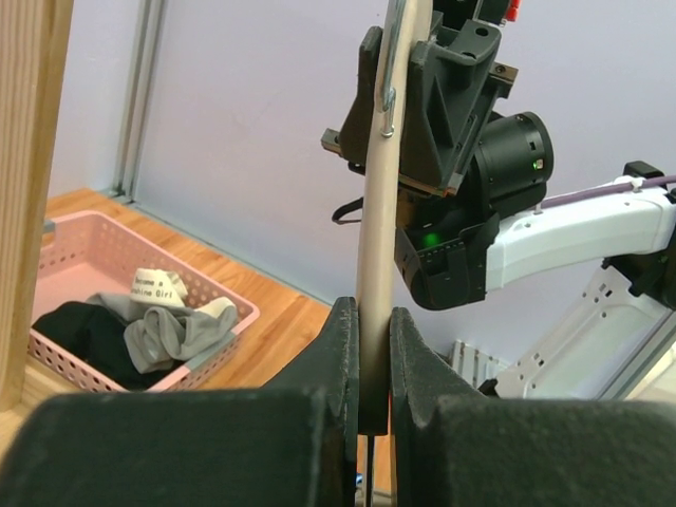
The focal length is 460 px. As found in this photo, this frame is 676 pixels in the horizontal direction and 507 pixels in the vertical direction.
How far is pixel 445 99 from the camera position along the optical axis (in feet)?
0.735

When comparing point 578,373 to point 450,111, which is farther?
point 578,373

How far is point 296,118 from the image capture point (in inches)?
31.79

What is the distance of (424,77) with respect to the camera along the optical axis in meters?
0.171

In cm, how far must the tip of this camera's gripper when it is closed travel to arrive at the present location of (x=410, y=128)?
9.0

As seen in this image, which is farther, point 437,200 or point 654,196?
point 654,196

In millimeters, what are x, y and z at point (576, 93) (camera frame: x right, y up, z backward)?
(356, 240, -650)

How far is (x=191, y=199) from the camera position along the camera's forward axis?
93.2 cm

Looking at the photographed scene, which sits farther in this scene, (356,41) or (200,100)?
(200,100)

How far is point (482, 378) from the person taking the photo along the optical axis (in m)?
0.789

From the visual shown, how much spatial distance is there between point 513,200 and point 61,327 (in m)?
0.477

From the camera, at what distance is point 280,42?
30.27 inches

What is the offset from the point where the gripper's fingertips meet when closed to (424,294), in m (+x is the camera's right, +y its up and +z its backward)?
(0.053, -0.011, -0.199)

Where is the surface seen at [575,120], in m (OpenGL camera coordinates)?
(0.362, 0.203, -0.663)

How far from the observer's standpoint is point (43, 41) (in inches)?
11.97

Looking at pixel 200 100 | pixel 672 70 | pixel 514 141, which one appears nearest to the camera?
pixel 514 141

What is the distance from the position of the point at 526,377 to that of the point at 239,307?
370 mm

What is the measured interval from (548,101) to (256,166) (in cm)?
51.5

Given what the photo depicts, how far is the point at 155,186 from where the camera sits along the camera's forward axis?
947 millimetres

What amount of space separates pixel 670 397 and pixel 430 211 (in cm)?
196.1

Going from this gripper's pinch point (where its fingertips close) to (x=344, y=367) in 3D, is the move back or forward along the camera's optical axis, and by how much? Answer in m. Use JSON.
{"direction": "back", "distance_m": 0.056}

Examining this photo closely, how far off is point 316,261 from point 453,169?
67.7cm

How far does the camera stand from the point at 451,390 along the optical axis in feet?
0.259

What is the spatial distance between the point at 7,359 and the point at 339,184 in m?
0.539

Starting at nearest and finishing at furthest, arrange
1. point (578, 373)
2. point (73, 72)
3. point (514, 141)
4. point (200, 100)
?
point (514, 141)
point (578, 373)
point (73, 72)
point (200, 100)

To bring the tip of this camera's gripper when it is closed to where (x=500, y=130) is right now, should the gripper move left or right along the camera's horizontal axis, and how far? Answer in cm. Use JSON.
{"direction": "right", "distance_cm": 10.0}

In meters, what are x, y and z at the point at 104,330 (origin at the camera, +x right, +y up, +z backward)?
(-0.253, -0.083, -0.519)
